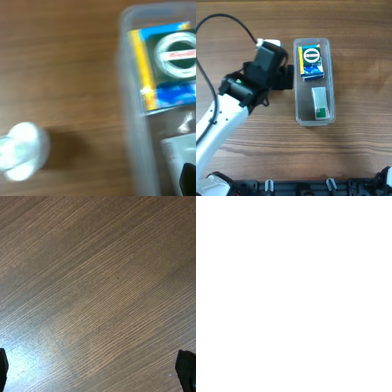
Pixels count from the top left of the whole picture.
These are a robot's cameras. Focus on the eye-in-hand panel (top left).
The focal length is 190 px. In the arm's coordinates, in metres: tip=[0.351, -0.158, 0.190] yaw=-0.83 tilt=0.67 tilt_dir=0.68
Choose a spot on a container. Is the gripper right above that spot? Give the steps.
Container: pixel (133, 134)
Where the gripper would land: (82, 155)
Offset right in the picture ≈ 0.079 m
Offset up in the picture ≈ 0.032 m
Picture right, in the arm's axes = (cos(yaw), sin(yaw)) = (cos(-0.83), sin(-0.83)) = (0.675, -0.738)
Picture up, in the arm's axes = (-sin(yaw), cos(yaw)) = (0.738, 0.675)
Move = offset right · picture right + offset up · picture up = 0.079 · (0.675, -0.738) + 0.032 · (0.738, 0.675) = (0.077, -0.037) m
New position = tip + move = (0.351, -0.158) + (0.077, -0.037) = (0.428, -0.195) m
Distance to move = √(0.077² + (-0.037)²) = 0.085 m
Lined up (within 0.02 m)? 0.085 ≥ 0.02, so no
